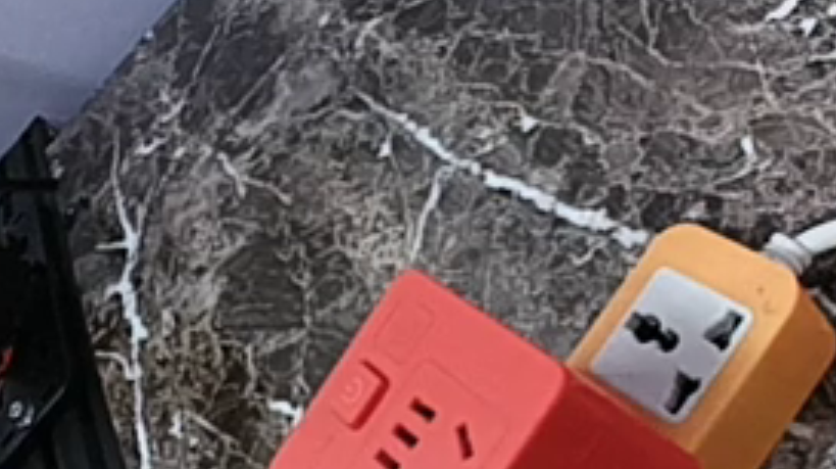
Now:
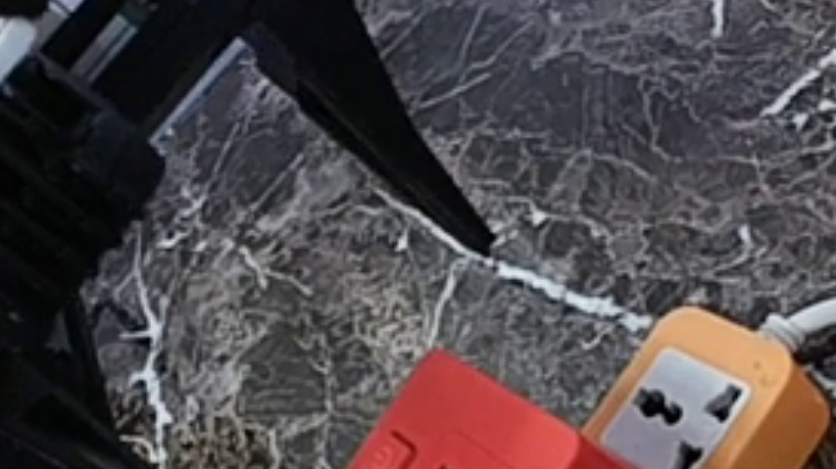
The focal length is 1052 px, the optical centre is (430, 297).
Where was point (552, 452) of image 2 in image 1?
[534, 387]
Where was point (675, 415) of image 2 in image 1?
[671, 342]
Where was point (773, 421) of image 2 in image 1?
[776, 351]
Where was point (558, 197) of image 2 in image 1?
[549, 102]
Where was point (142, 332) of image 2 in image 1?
[118, 243]
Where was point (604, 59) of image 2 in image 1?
out of view
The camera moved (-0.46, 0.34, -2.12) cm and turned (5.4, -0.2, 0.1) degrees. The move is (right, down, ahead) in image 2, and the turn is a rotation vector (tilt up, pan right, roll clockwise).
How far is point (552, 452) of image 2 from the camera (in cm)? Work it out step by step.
Match in image 1: (534, 387)
Lens distortion: small
With the camera's turn undone = (534, 387) rotated by (-5.4, 0.2, -0.1) degrees = (539, 488)
Disparity in y = 488 - 452 = 36 px
Pixels from centre = 488 - 297 = 191 px
Depth = (focal length * move down - pixels from centre * move ahead) / disparity = (1052 * 0.34 - 191 * (-2.12)) / 36 = (357.68 - (-404.92)) / 36 = 762.6 / 36 = 21.2 cm
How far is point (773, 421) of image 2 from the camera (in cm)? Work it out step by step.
Match in image 1: (776, 351)
Lens distortion: too large to triangulate
Depth by eye: about 26.0 cm
